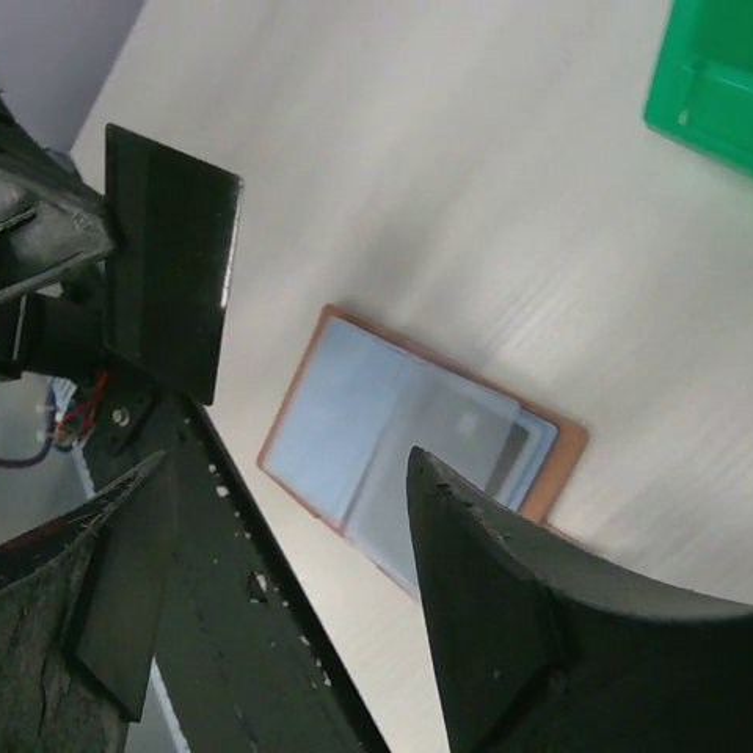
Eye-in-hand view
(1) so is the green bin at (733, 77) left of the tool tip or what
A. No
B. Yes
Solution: A. No
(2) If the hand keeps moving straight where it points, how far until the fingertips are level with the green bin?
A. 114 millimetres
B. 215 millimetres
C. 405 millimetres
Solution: A. 114 millimetres
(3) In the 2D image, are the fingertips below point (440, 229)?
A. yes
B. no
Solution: A. yes
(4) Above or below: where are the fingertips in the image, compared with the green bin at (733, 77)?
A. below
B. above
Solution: A. below
